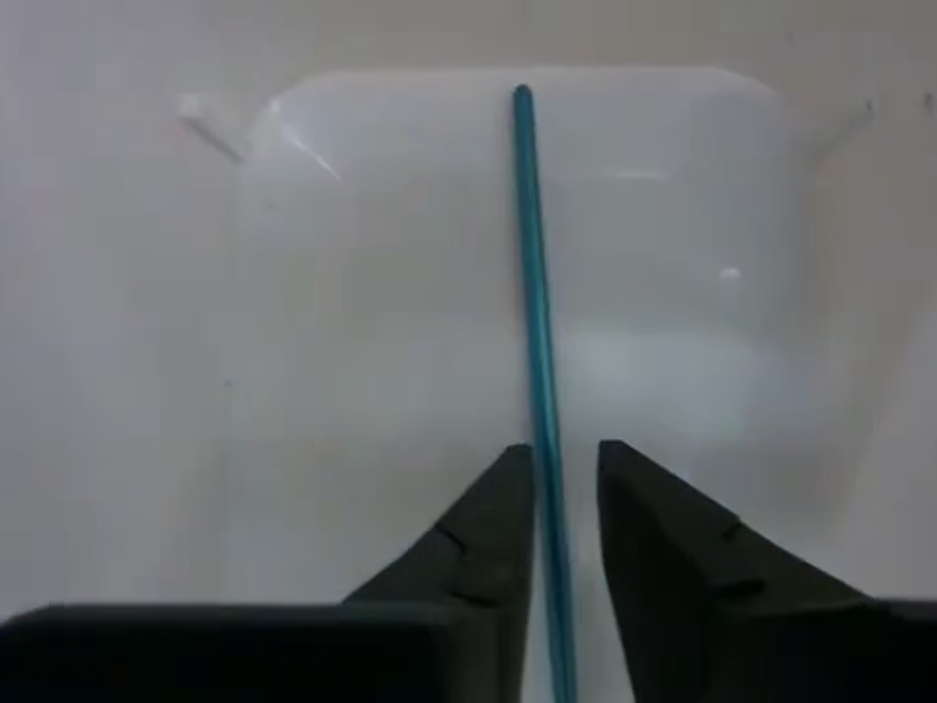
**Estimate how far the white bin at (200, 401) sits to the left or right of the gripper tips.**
left: 7.6 centimetres

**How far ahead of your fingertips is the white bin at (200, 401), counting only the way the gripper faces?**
2.7 centimetres

